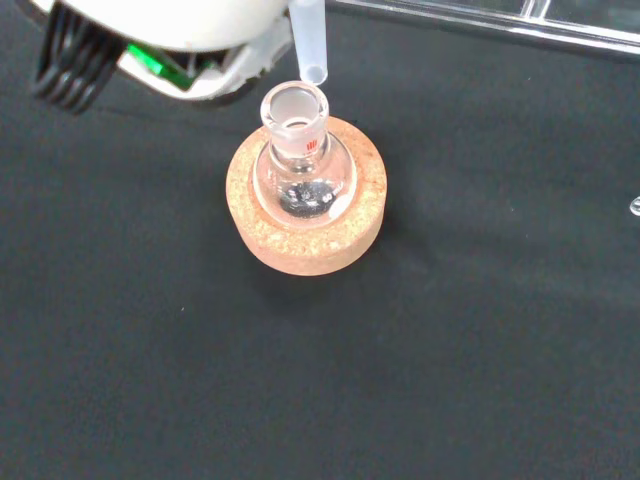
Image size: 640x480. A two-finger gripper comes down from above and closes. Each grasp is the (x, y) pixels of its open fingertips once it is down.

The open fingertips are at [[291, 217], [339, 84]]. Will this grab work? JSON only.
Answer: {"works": true}

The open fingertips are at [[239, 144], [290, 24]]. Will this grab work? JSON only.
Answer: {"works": false, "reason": "slips"}

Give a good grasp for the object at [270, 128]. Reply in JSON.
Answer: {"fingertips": [[234, 129], [365, 130]]}

